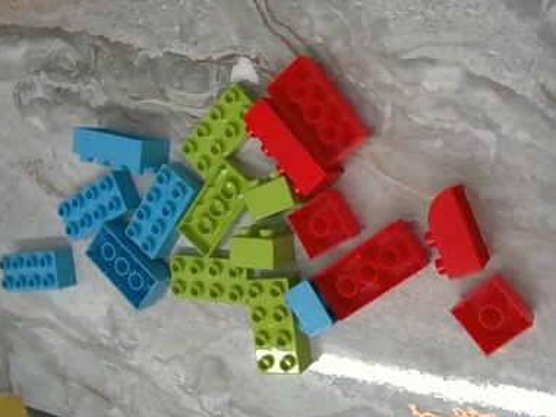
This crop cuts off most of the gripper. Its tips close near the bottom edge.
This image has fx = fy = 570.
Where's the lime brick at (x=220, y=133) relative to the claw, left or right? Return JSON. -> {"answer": "left"}
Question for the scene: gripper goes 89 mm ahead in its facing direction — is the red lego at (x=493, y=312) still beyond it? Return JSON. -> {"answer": true}
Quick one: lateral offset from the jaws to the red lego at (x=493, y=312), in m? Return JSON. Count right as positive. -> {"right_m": 0.103}
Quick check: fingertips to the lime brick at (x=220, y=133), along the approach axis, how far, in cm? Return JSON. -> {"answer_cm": 30.1}
